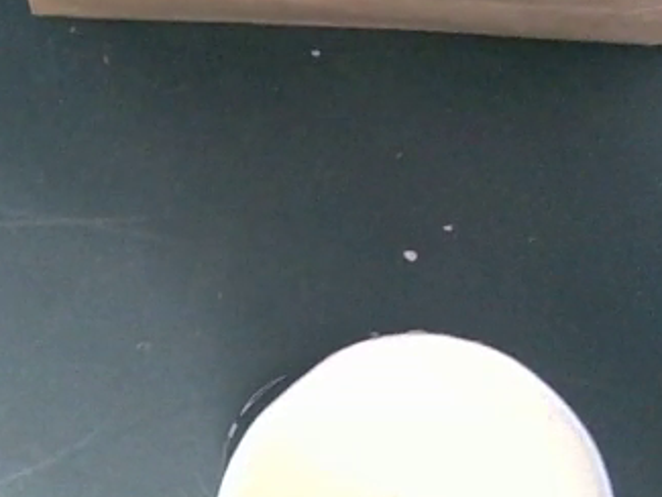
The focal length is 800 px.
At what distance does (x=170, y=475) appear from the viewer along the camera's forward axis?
0.864ft

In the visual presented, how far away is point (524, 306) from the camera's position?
0.300 metres

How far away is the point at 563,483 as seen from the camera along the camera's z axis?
0.585 ft

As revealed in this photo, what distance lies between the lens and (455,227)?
0.297 meters

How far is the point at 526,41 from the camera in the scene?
31.0 centimetres

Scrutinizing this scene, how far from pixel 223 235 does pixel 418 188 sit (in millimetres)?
73

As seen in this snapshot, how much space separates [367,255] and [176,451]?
96 millimetres

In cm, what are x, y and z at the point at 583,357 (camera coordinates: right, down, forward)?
(9.2, 4.1, 30.3)

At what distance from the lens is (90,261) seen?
264 mm

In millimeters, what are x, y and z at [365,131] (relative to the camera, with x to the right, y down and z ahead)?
(12, -42, 292)

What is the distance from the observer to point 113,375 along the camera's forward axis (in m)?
0.262

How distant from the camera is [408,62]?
299 mm

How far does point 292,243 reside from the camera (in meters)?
0.282

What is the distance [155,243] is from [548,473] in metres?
0.151

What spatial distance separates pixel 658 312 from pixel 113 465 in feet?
0.685

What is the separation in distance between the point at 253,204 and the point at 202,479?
0.317 feet

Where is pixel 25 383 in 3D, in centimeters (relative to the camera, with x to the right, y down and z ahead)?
(-10.2, 4.5, 25.5)
